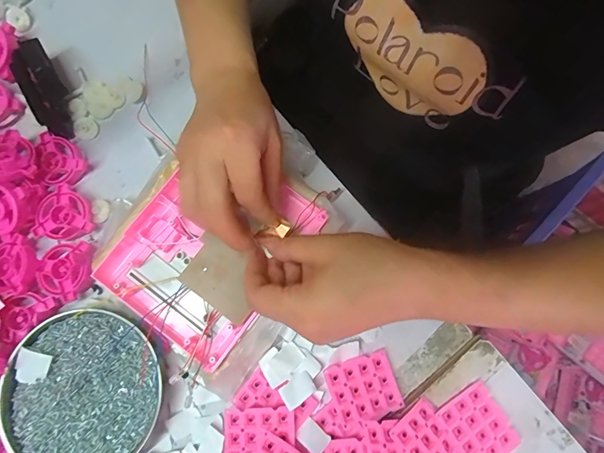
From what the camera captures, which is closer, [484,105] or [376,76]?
[484,105]

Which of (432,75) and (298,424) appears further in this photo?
(298,424)

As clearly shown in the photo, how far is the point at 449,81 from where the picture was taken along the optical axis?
23.5cm

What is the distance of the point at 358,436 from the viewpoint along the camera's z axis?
0.301 meters

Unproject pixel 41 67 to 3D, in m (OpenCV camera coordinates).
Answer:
(-0.250, -0.152, 0.337)

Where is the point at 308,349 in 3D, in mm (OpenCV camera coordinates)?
(5, 113, 327)

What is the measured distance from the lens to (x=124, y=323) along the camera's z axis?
31.9 centimetres

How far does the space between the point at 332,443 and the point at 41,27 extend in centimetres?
51.6

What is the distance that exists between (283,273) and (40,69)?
12.06 inches

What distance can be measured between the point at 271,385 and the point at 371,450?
0.310 ft

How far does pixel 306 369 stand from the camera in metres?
0.319

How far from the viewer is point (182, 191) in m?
0.252

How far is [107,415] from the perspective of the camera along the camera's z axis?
30.8cm

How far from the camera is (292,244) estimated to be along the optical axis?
0.261 meters

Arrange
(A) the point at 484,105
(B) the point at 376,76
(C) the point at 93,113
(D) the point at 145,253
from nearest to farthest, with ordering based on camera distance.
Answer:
1. (A) the point at 484,105
2. (B) the point at 376,76
3. (D) the point at 145,253
4. (C) the point at 93,113

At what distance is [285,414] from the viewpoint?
30.7cm

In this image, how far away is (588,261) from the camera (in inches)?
9.89

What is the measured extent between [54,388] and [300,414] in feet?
0.702

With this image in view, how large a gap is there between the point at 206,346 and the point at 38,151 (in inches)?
9.94

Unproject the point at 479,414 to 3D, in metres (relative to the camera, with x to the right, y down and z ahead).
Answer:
(0.151, 0.160, 0.308)

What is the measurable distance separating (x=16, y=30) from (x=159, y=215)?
27.1 cm

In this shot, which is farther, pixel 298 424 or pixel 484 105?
pixel 298 424

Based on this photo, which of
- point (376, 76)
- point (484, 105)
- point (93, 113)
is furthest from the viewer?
point (93, 113)
